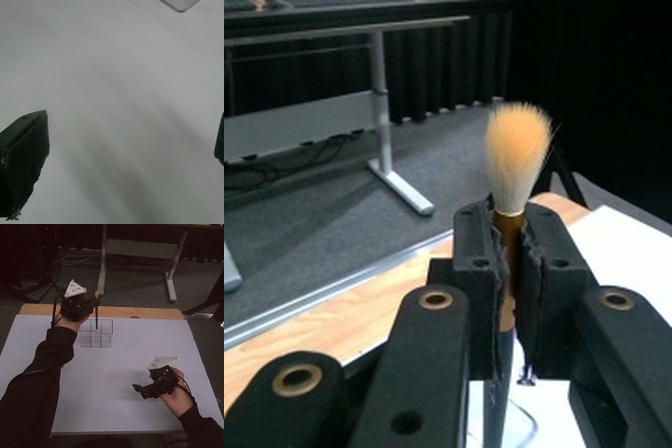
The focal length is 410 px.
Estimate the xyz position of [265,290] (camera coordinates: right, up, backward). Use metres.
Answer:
(-0.586, -0.214, -1.330)

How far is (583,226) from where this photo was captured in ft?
1.765

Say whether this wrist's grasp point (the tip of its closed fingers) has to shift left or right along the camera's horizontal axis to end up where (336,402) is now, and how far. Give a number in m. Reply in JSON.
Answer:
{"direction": "left", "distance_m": 0.029}

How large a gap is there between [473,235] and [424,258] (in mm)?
427

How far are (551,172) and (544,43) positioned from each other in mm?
500

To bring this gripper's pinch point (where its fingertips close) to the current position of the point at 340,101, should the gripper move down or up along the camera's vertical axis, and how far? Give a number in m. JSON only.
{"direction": "up", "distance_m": 0.485}

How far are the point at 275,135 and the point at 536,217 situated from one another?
160.0cm

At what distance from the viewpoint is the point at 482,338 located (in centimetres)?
8.2

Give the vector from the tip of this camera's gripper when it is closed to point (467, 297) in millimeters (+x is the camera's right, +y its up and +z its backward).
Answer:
(-11, -6, 41)

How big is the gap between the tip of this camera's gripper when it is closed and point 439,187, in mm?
1739

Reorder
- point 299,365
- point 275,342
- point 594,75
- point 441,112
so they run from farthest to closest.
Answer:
point 441,112 > point 594,75 > point 275,342 > point 299,365

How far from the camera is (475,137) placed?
2285 millimetres

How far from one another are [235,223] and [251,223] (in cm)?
5.7

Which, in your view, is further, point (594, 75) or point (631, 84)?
point (594, 75)

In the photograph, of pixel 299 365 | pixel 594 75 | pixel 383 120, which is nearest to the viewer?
pixel 299 365

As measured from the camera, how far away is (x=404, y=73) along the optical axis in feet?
7.320

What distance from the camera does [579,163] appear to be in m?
1.400

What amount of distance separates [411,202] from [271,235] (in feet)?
1.797

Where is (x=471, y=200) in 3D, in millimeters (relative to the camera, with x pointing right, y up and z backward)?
(104, 102, -1767)

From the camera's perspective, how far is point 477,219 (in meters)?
0.099

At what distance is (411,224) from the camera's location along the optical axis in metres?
1.618

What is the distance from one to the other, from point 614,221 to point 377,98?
1.312 metres

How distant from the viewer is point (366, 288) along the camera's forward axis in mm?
472

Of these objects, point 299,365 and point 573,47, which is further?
point 573,47

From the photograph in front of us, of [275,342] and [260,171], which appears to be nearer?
[275,342]

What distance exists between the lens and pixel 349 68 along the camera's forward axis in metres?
1.902

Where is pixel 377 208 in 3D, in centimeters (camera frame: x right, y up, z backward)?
(-28.9, 6.6, -170.6)
